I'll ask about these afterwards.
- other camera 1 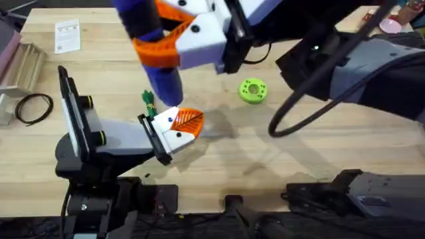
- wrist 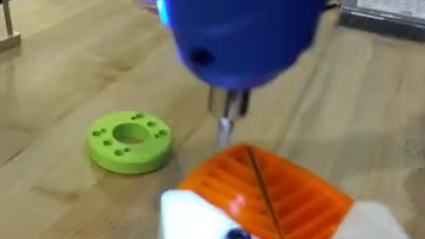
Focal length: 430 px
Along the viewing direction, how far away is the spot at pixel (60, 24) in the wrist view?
About 0.689 m
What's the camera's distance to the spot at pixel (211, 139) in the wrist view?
About 0.489 m
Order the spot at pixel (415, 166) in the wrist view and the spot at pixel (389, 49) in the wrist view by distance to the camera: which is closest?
The spot at pixel (415, 166) in the wrist view
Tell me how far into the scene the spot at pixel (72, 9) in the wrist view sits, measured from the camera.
About 0.749 m
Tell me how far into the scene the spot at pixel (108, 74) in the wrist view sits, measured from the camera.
About 0.576 m
